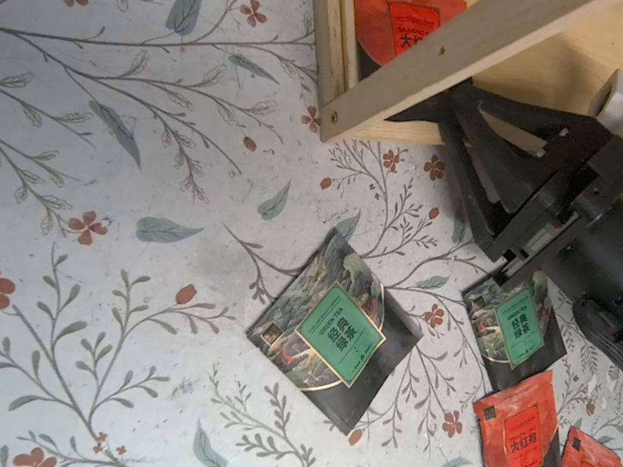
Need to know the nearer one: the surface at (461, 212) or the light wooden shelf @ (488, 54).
the light wooden shelf @ (488, 54)
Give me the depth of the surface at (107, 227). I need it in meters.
0.238 meters
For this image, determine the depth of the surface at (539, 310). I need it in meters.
0.341 meters
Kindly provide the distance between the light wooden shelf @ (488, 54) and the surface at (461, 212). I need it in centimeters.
18.1 centimeters
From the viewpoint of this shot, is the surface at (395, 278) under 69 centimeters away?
yes
